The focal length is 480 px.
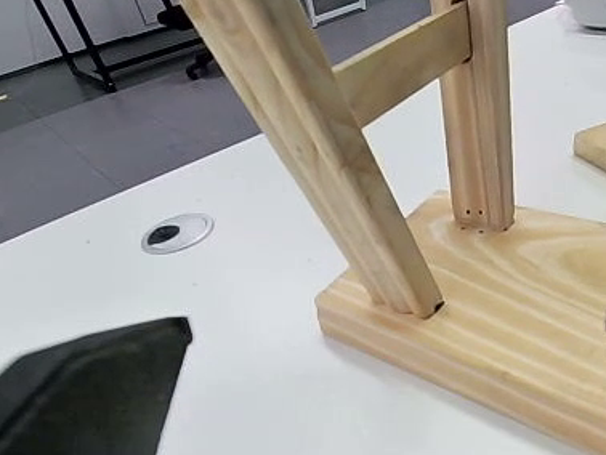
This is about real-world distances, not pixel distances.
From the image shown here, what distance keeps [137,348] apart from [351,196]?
128mm

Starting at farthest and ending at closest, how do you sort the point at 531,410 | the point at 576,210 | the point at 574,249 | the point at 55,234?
the point at 55,234, the point at 576,210, the point at 574,249, the point at 531,410

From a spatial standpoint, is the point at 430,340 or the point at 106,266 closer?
the point at 430,340

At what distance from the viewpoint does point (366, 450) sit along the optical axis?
207mm

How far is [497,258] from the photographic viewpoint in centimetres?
25.9

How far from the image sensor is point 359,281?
244mm

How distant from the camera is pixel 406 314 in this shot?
23.8 centimetres

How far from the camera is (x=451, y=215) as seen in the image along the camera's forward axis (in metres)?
0.304

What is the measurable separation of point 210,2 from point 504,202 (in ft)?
0.604

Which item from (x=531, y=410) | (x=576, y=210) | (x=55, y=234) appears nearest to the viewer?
(x=531, y=410)

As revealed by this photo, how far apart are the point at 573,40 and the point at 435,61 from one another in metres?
0.519

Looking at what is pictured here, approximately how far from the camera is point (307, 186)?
21.1cm

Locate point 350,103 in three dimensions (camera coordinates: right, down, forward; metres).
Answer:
(0.019, -0.048, 0.199)

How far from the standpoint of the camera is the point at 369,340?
0.247 meters

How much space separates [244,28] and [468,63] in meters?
0.129

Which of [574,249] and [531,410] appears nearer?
[531,410]

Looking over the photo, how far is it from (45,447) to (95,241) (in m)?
0.392

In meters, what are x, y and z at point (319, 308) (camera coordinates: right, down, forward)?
(0.009, 0.045, 0.266)

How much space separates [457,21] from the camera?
0.238 metres

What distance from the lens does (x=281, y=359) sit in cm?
26.8

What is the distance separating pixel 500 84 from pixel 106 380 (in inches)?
9.29

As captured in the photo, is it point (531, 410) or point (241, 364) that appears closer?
point (531, 410)

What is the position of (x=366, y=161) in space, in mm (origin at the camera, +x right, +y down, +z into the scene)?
(25, -26, 194)
